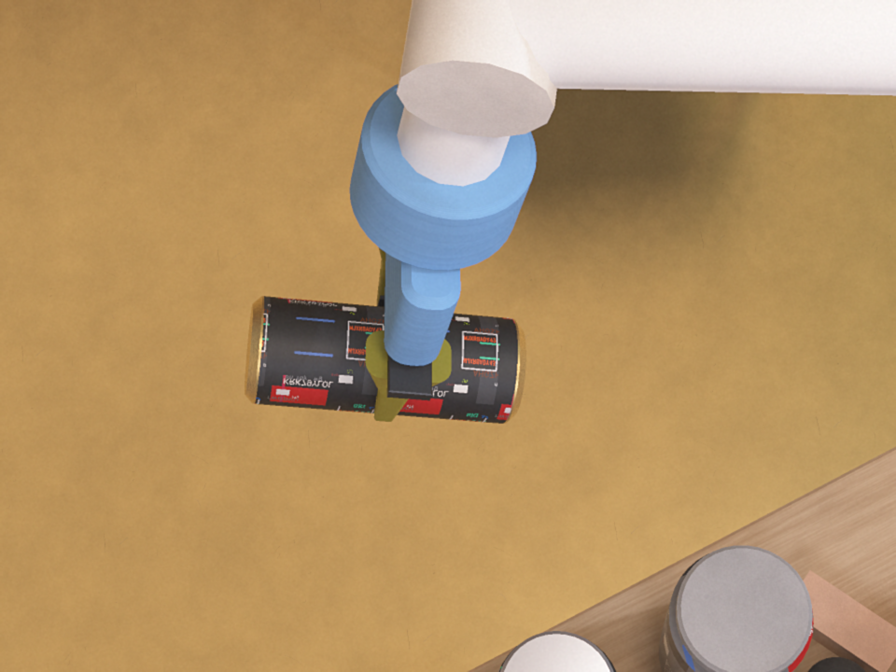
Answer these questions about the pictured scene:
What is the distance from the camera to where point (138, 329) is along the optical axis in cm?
202.3

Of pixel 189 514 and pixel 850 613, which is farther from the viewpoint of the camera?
pixel 189 514

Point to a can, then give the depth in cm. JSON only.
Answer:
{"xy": [337, 376], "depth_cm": 76.9}

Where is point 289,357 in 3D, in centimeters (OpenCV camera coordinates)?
(-7.5, 1.0, 76.4)

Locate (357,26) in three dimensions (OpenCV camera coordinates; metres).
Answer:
(-0.120, -0.413, 2.148)

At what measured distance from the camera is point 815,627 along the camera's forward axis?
0.901 metres

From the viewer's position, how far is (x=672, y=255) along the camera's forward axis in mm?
2001

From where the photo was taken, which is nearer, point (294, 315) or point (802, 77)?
point (802, 77)

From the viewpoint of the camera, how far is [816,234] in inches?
78.58

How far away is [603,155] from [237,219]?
476mm

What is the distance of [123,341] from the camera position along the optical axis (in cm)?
201.9

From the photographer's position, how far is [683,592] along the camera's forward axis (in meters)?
0.801

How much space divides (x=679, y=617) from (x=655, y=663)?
0.459 feet

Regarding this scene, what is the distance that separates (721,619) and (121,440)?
4.250 feet

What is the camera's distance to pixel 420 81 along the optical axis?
56.5cm

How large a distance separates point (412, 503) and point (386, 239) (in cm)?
129.0

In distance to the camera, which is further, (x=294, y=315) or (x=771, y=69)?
(x=294, y=315)

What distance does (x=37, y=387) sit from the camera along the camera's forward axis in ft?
6.582
